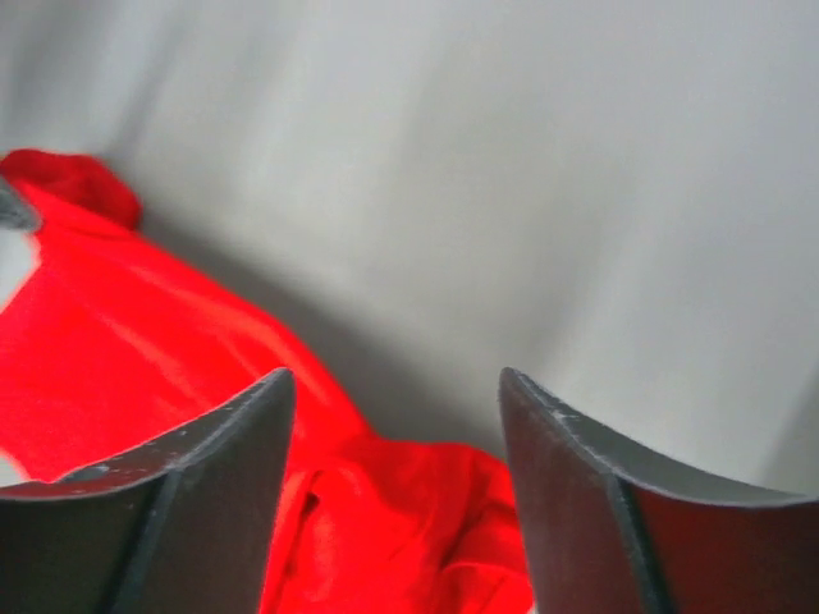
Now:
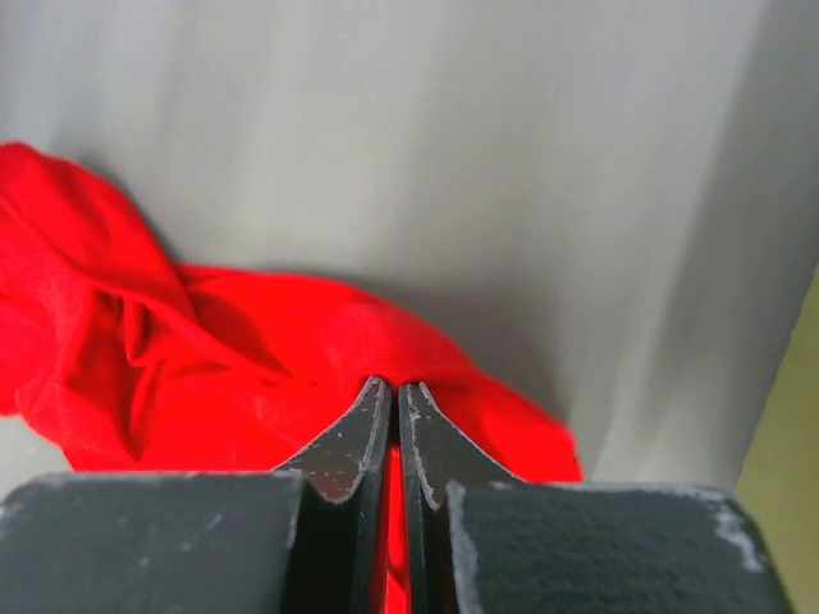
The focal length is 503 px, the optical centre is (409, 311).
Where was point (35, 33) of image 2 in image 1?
[113, 30]
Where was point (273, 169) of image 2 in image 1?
[351, 233]
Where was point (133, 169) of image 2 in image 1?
[195, 196]
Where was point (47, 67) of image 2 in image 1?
[120, 67]
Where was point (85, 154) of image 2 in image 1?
[144, 168]
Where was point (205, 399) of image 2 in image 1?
hidden
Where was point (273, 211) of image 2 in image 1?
[343, 277]
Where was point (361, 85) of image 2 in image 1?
[465, 166]
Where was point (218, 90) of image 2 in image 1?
[304, 134]
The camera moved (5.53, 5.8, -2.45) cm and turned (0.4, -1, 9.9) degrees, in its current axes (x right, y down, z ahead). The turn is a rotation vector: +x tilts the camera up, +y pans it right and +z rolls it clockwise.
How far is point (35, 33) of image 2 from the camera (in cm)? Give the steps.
In image 1: (113, 30)
Lens distortion: small
Without the rotation = (113, 30) rotated by (-0.4, 1, -9.9) degrees = (83, 91)
Parallax in y = 91 - 33 = 58 px
Pixels from centre = 91 - 311 = -220 px
Depth = (focal length * move down - pixels from centre * move ahead) / parallax = (503 * 5.8 - (-220) * (-2.45)) / 58 = (2917.4 - 539) / 58 = 2378.4 / 58 = 41.0 cm
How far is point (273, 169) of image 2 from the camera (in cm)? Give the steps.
In image 1: (351, 233)
Lens distortion: small
Without the rotation = (351, 233) rotated by (-0.4, 1, -9.9) degrees = (348, 247)
Parallax in y = 247 - 169 = 78 px
Pixels from centre = 247 - 311 = -64 px
Depth = (focal length * move down - pixels from centre * move ahead) / parallax = (503 * 5.8 - (-64) * (-2.45)) / 78 = (2917.4 - 156.8) / 78 = 2760.6 / 78 = 35.4 cm
